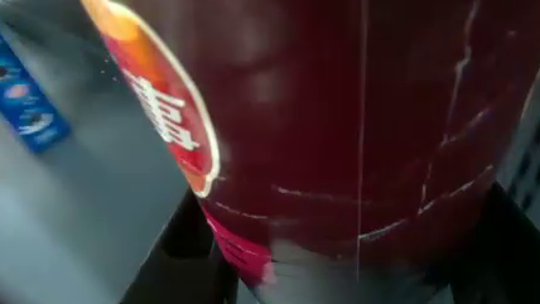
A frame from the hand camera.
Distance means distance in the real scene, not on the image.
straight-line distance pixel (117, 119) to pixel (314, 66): 19.7 in
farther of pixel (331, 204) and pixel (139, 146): pixel (139, 146)
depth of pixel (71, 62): 23.5 in
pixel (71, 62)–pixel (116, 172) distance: 9.0 in
